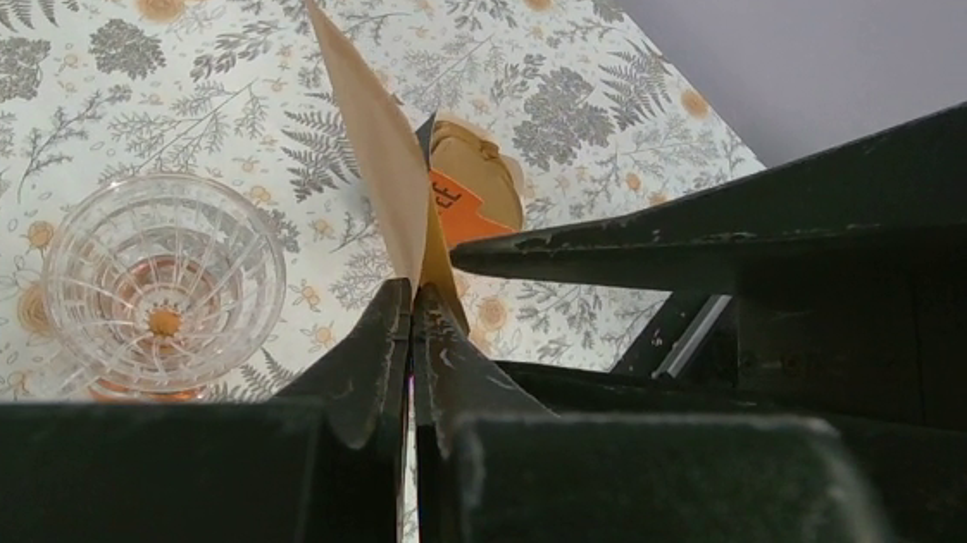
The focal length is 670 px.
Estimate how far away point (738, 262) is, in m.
0.13
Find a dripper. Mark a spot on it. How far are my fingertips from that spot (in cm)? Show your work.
Where the fingertips would meet: at (409, 295), depth ≈ 14.9 cm
Dripper: at (161, 288), depth ≈ 36.6 cm
Forward = object depth − fingertip depth = 36.6 − 14.9 = 21.7 cm
Right of the fingertips ≈ -13.8 cm
Down from the fingertips ≈ 2.5 cm
Total distance = √(forward² + right² + down²) = √(21.7² + (-13.8)² + 2.5²) = 25.8 cm
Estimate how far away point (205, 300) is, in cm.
36.1
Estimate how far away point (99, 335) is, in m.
0.31
